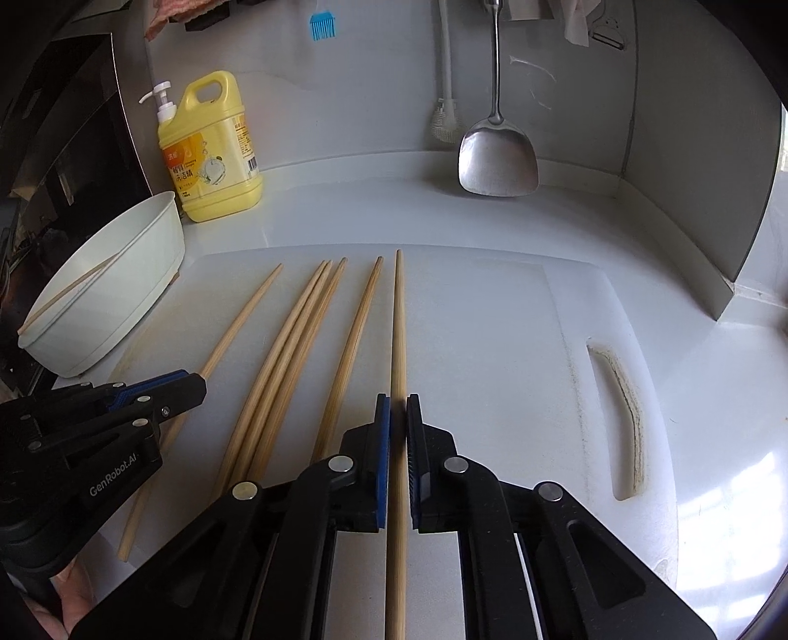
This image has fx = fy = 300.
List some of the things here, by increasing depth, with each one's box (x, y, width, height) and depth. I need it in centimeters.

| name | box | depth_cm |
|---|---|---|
| white cutting board | [89, 245, 588, 394] | 15.2 |
| metal spatula | [459, 0, 80, 196] | 28.3 |
| yellow detergent bottle | [140, 71, 123, 151] | 28.4 |
| white brush | [430, 0, 34, 144] | 31.4 |

